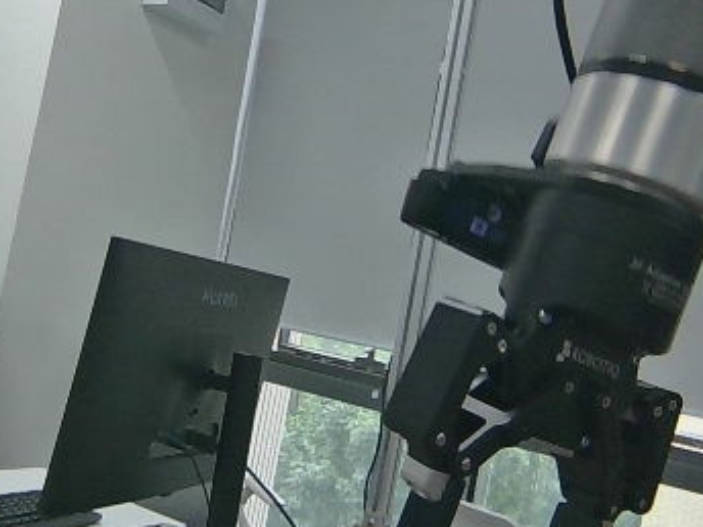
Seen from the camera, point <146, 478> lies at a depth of 118 centimetres.
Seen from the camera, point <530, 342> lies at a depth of 39 centimetres.
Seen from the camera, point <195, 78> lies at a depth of 286 centimetres.
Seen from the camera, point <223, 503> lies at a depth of 122 centimetres.
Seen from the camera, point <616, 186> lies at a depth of 39 centimetres.
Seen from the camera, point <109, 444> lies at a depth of 109 centimetres.
